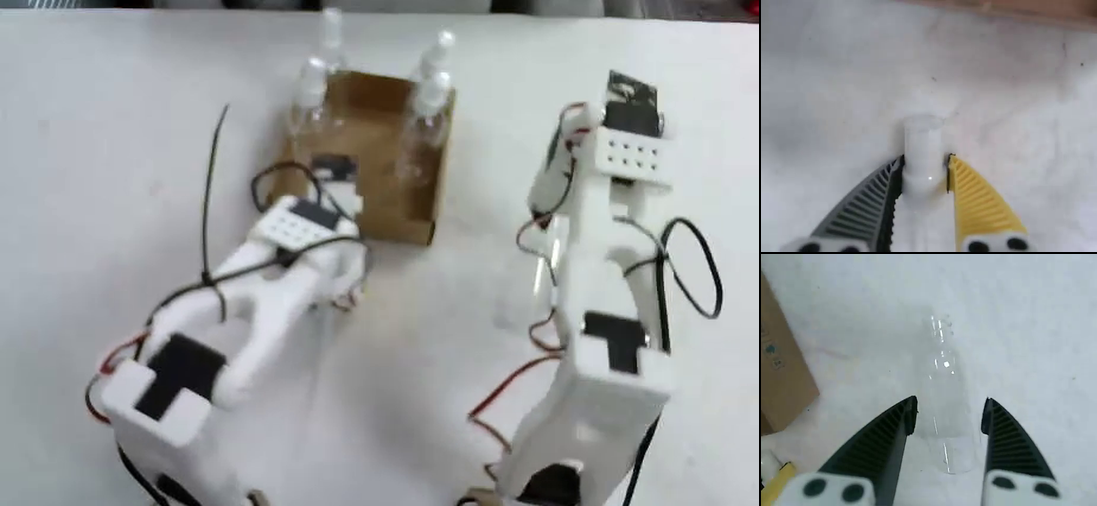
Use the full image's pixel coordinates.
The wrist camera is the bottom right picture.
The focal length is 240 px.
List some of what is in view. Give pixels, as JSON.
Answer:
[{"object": "clear bottle", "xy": [944, 412]}]

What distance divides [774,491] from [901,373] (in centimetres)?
15.9

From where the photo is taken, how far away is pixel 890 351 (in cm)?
17.7

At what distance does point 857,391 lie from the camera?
19.2 centimetres

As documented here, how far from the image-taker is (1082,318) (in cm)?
16.1

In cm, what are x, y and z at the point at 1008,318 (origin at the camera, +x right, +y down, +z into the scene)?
(5.2, -4.2, 16.4)

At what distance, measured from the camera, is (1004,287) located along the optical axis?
15.6 cm

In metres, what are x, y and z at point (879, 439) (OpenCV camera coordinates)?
(-0.023, 0.025, 0.102)

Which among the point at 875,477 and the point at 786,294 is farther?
the point at 786,294

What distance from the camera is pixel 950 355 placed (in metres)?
0.176

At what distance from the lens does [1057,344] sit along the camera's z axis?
0.169 meters

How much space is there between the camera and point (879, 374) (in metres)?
0.185

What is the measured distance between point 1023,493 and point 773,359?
0.167m

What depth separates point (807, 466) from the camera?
22.9 cm

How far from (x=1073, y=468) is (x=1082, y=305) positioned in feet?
0.472

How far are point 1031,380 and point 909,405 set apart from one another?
0.104 metres

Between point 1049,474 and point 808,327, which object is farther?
point 808,327
